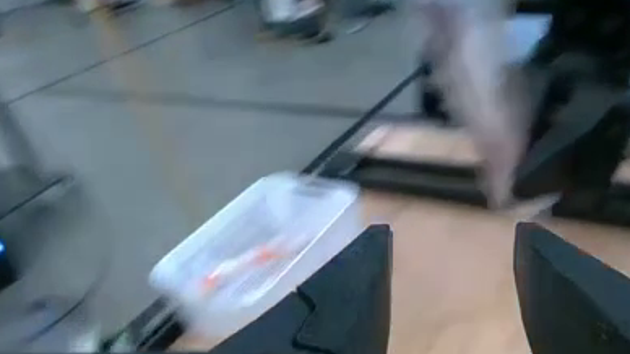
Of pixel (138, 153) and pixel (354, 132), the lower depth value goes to pixel (354, 132).
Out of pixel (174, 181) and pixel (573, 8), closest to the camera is pixel (573, 8).
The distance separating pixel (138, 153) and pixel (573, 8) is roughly 3.27 metres.
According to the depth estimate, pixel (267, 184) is 0.68 metres from the camera.
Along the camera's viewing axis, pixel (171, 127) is 3.55 metres out.
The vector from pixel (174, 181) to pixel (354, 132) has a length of 0.97 metres.
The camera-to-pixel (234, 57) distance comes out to 4.64 metres.
